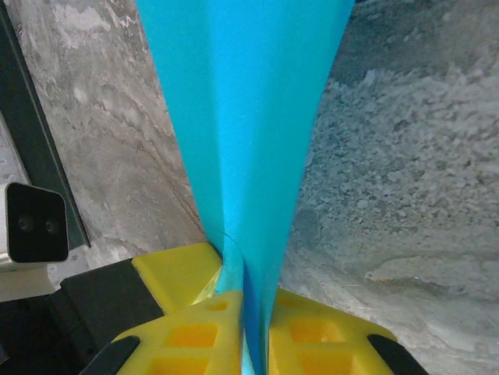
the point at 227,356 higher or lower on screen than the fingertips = Lower.
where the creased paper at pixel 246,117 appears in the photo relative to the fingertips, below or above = Above.
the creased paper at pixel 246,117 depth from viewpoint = 9.4cm.
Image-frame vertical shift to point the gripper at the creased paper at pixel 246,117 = Up.
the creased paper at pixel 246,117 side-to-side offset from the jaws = Left: 0.2cm.
